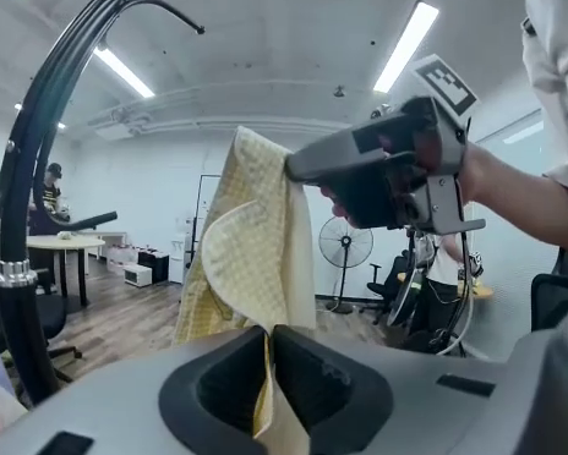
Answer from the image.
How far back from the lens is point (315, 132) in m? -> Approximately 2.87 m.
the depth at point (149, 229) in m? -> Approximately 3.07 m.
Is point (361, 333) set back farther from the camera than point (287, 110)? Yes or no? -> No.
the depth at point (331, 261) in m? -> Approximately 2.84 m.
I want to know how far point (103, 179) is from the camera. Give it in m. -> Approximately 3.17 m.
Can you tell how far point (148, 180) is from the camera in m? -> Approximately 3.15 m.
